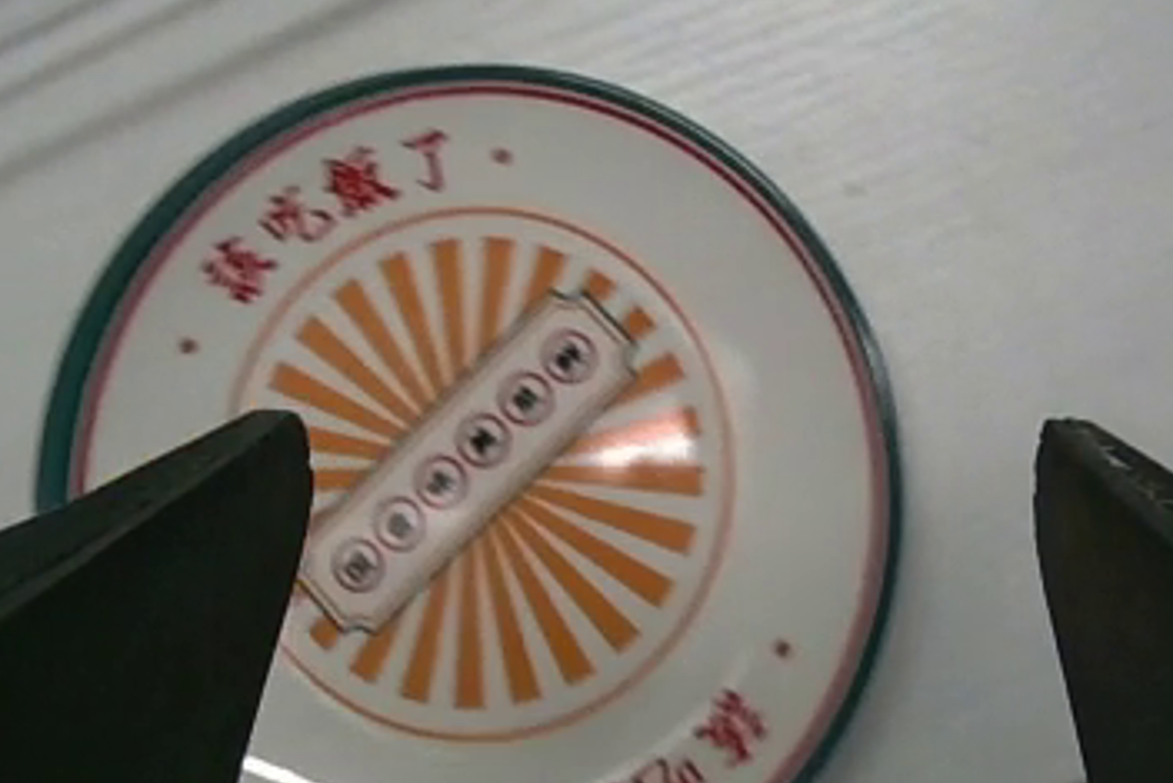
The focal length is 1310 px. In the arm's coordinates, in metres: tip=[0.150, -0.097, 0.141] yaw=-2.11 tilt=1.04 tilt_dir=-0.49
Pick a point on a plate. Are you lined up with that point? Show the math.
Plate: at (578, 368)
Spot straight below the gripper: (740, 472)
Gap right in the image ~ -0.036 m
Gap up in the image ~ 0.023 m
Image right, in the arm's axes = (cos(yaw), sin(yaw)) = (cos(-2.11), sin(-2.11)) = (-0.513, -0.858)
Image up, in the arm's axes = (-sin(yaw), cos(yaw)) = (0.858, -0.513)
Move = gap right * image right + gap up * image up = -0.036 * (-0.513, -0.858) + 0.023 * (0.858, -0.513) = (0.038, 0.019) m
Target = tip + move = (0.150, -0.097) + (0.038, 0.019) = (0.188, -0.078) m
Distance to move = sqrt(0.038**2 + 0.019**2) = 0.042 m
Lined up (within 0.02 m)? 0.042 >= 0.02, so no
